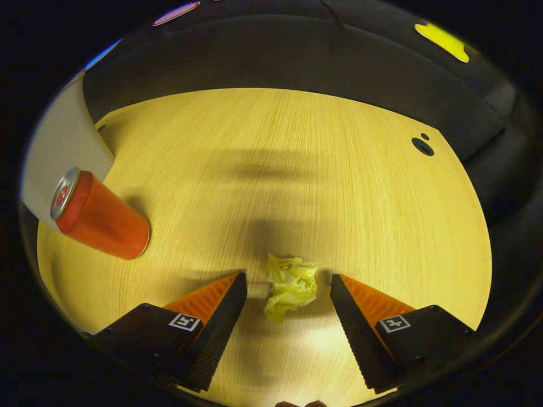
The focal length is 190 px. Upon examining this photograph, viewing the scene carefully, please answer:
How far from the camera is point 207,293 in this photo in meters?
0.106

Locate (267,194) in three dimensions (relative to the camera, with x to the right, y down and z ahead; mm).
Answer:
(-4, -10, 172)

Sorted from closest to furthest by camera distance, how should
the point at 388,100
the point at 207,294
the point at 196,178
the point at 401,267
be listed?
the point at 207,294, the point at 401,267, the point at 196,178, the point at 388,100

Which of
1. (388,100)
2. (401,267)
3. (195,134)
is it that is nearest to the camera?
(401,267)

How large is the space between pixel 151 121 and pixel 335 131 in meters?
0.351

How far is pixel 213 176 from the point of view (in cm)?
18.5

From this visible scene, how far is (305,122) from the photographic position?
0.763ft

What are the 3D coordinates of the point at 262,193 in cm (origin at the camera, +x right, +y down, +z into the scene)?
(-0.8, -1.1, 17.3)

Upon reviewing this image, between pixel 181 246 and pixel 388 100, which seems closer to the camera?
pixel 181 246

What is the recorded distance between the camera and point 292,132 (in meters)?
0.220

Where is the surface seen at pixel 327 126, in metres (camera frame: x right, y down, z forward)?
(0.079, -0.127, 0.229)

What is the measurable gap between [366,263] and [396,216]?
0.069m

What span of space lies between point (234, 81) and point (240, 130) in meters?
0.223

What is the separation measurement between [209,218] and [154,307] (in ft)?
0.347

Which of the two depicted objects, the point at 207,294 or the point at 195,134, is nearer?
the point at 207,294

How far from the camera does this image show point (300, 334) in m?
0.109

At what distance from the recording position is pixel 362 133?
0.734ft

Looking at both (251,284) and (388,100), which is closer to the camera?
(251,284)

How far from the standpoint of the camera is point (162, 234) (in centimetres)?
15.6

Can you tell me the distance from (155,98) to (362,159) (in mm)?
563

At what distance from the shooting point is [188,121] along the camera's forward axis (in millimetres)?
247

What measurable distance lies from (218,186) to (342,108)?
26.1 centimetres

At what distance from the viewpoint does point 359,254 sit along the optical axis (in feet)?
0.461
